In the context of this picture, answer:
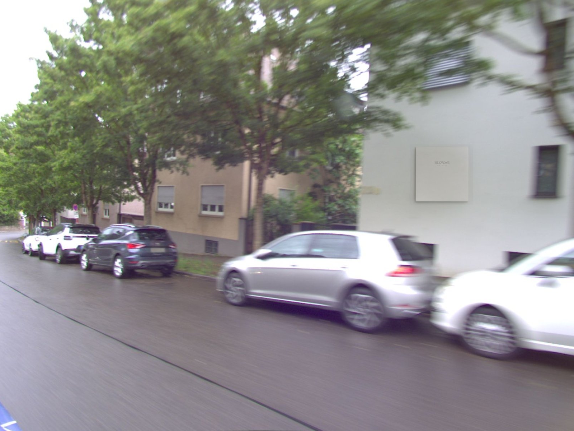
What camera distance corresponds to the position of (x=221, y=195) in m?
17.4

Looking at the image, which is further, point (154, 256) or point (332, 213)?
point (332, 213)

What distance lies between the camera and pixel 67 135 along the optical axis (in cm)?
1638

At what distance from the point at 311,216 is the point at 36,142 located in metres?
13.6

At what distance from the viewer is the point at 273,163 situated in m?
10.7

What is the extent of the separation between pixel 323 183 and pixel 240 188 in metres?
6.30

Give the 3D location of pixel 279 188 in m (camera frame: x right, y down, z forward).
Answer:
(-0.40, -1.35, 18.01)

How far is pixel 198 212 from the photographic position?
726 inches

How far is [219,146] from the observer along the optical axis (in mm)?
11320

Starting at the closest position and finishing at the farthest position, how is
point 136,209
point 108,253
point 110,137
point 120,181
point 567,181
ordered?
point 567,181
point 108,253
point 110,137
point 120,181
point 136,209

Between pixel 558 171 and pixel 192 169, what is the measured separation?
15201mm

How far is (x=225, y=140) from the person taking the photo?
11.7m

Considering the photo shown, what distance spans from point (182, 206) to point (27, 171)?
11969 mm

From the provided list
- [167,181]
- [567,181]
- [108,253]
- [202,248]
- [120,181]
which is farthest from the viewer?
[167,181]

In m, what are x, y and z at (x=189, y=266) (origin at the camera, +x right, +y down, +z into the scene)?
(-3.52, 1.77, 12.67)

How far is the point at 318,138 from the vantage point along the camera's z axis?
893 cm

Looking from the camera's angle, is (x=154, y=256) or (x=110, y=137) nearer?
(x=154, y=256)

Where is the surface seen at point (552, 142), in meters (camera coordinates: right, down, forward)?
(6.35, -1.70, 9.02)

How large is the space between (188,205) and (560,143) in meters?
15.6

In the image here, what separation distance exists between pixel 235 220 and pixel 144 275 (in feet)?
20.6

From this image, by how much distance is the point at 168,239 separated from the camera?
34.2ft

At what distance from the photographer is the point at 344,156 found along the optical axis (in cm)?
1998

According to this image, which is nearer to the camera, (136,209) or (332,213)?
(332,213)
